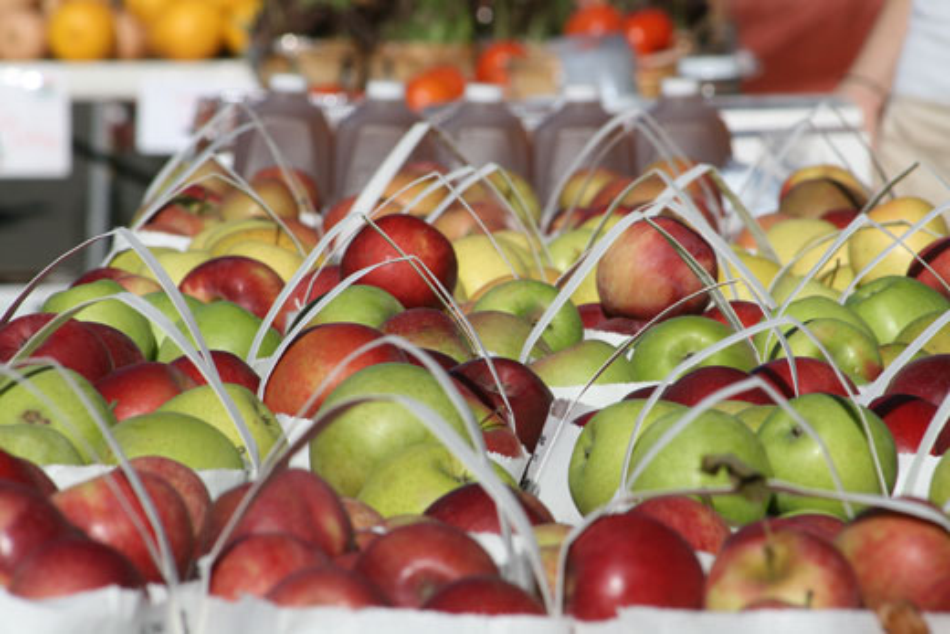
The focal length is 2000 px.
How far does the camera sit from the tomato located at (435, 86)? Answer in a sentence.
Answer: The depth of the tomato located at (435, 86) is 2.66 m.
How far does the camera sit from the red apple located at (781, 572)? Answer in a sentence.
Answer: The depth of the red apple located at (781, 572) is 0.96 m.
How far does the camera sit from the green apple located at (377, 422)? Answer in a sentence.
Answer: The depth of the green apple located at (377, 422) is 1.15 m.
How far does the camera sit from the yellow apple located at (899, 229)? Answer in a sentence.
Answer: The depth of the yellow apple located at (899, 229) is 1.57 m.
